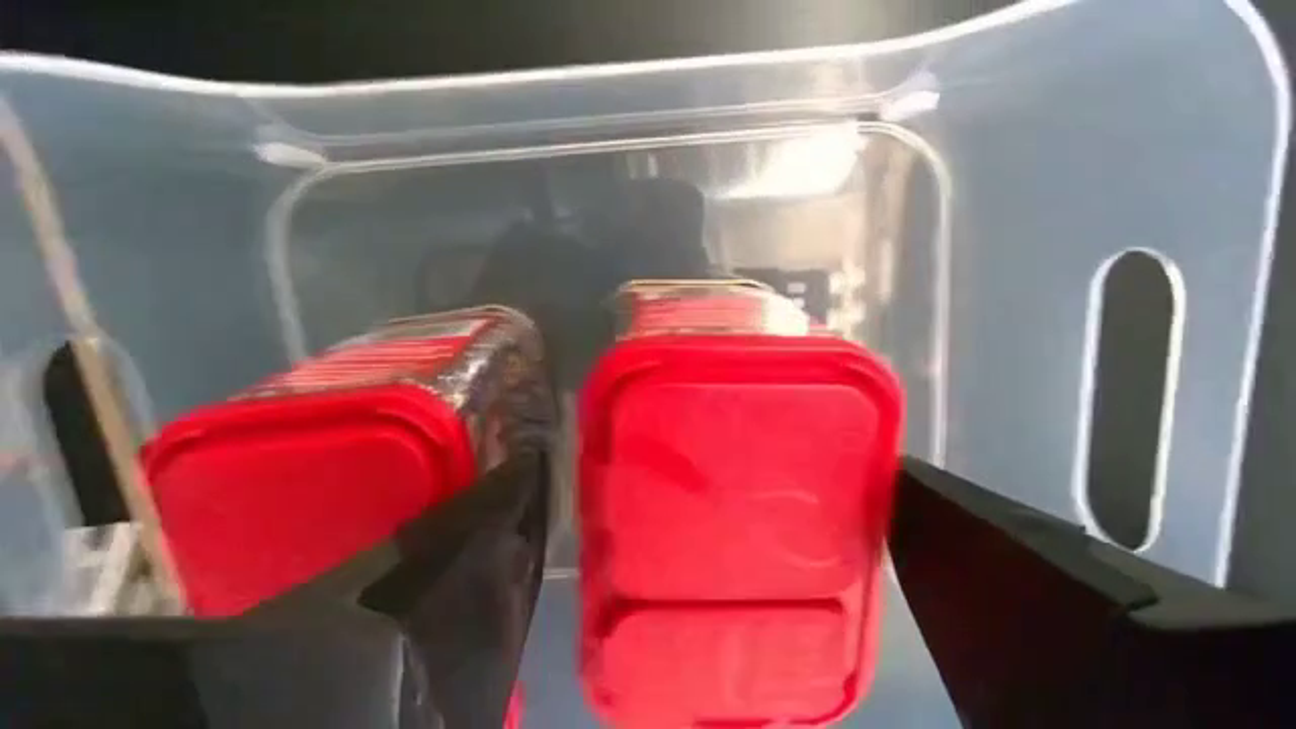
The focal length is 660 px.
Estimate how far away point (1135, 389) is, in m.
0.191
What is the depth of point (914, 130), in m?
0.171
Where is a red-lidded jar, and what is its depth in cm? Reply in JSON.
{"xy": [740, 515], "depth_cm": 9.5}
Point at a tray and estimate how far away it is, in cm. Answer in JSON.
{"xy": [1135, 185], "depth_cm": 17.7}
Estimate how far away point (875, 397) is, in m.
0.092
